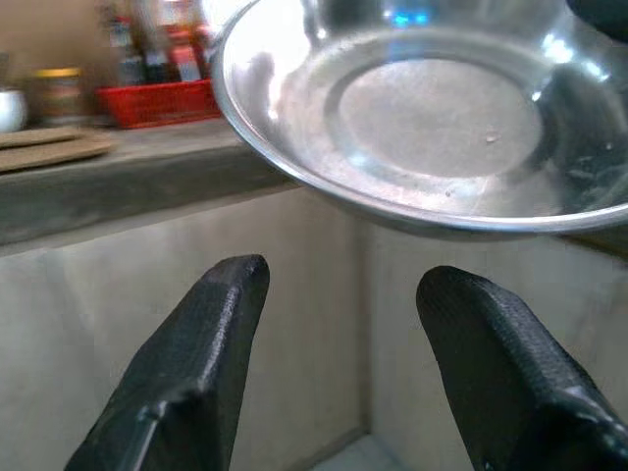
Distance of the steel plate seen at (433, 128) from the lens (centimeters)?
17.4 cm
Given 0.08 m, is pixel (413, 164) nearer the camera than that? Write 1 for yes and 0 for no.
0
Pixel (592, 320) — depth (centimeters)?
46.0 cm
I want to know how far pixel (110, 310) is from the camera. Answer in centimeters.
59.2 cm
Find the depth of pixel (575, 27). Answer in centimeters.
17.7 cm
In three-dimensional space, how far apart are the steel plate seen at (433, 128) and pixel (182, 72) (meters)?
0.872 m
